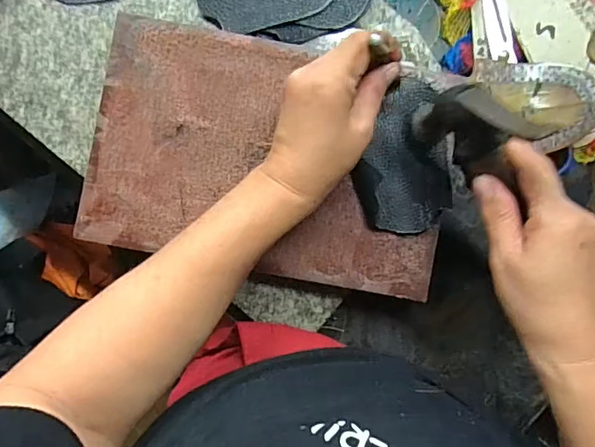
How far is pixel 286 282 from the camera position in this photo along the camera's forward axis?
1.322 ft

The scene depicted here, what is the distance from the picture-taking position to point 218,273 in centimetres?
30.8

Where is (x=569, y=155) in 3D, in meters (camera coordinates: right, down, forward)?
(0.226, -0.057, 0.413)

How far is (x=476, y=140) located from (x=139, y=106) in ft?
0.820

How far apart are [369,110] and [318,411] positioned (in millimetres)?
195

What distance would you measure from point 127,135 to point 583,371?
0.345 m

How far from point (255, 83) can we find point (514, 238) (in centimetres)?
21.9

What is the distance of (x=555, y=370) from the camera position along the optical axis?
0.281 m

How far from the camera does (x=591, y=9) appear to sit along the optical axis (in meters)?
0.395

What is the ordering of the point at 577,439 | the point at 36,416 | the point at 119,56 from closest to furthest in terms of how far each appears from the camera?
the point at 36,416, the point at 577,439, the point at 119,56

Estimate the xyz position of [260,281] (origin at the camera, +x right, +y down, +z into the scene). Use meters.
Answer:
(-0.032, 0.048, 0.403)

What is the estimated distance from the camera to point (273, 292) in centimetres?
40.3

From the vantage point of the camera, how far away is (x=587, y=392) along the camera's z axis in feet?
0.896

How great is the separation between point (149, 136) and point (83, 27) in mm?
113

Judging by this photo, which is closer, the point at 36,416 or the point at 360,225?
the point at 36,416

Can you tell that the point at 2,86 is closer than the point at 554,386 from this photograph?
No

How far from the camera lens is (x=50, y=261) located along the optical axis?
1.972 feet

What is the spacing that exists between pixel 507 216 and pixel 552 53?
0.188 metres

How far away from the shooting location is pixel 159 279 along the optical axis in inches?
11.73

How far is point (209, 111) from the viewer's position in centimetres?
37.9

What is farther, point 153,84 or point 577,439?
point 153,84

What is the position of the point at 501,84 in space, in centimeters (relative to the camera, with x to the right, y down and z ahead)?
(16.9, -11.5, 40.9)

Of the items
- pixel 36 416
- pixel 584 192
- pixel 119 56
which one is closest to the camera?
pixel 36 416
